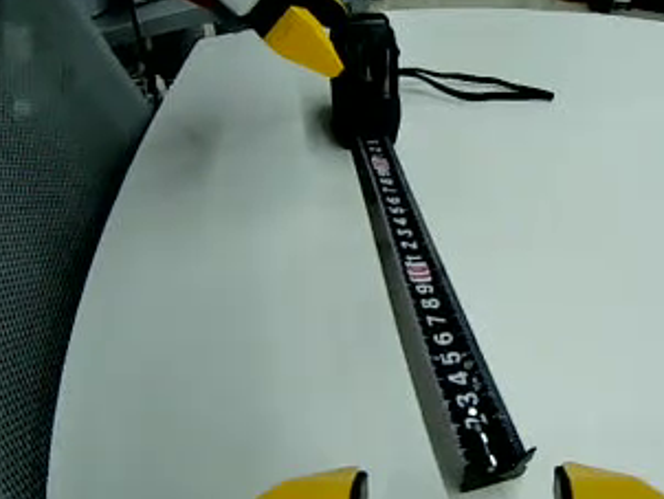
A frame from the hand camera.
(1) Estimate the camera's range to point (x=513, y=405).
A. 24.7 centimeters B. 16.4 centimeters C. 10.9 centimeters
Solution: B. 16.4 centimeters
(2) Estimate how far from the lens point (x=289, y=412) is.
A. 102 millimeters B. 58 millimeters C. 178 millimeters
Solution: C. 178 millimeters
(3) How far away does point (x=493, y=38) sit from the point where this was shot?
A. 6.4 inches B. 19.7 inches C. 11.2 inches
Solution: B. 19.7 inches
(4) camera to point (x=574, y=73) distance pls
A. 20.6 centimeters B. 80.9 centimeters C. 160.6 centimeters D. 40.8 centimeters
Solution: D. 40.8 centimeters
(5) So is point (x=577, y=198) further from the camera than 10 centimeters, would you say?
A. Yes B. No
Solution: A. Yes
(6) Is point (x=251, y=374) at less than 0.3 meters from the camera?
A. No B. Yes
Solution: B. Yes
